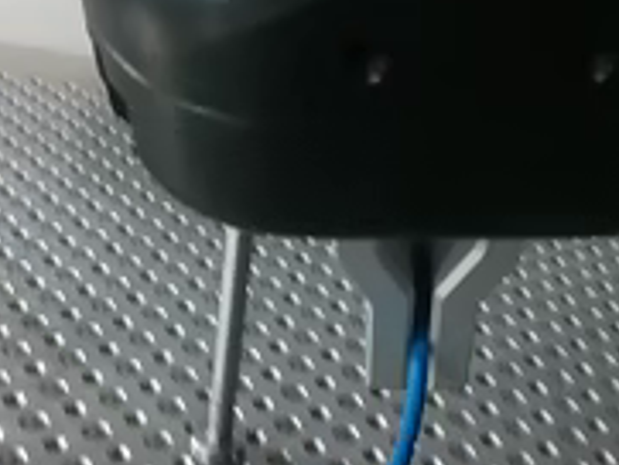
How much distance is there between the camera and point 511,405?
37.5 centimetres

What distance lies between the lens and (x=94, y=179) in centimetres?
51.6

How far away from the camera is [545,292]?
1.522ft

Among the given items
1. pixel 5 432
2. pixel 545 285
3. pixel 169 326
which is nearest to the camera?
pixel 5 432

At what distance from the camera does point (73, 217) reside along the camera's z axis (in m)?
0.475

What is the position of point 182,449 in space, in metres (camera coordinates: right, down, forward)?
(-0.040, 0.069, 0.328)

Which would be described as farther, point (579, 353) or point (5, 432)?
point (579, 353)

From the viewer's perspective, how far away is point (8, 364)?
35.9 cm

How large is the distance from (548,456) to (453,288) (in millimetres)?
219

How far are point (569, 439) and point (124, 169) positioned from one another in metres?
0.272

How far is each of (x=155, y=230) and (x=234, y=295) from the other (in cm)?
17.9

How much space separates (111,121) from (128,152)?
0.156ft

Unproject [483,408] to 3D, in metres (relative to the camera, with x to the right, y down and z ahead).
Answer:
(0.064, 0.064, 0.374)

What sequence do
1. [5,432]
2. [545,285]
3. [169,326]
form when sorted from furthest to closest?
[545,285] → [169,326] → [5,432]

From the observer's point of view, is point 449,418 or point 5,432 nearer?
point 5,432

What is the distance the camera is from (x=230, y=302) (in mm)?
300

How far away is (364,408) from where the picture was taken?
0.360 m

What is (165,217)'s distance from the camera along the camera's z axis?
48.6 centimetres

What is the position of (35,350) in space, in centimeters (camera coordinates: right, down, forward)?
(-9.7, 4.2, 37.0)

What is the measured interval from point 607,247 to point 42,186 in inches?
10.89

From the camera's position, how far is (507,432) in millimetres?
358

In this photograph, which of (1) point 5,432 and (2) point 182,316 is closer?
(1) point 5,432

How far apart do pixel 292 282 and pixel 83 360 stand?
0.105m
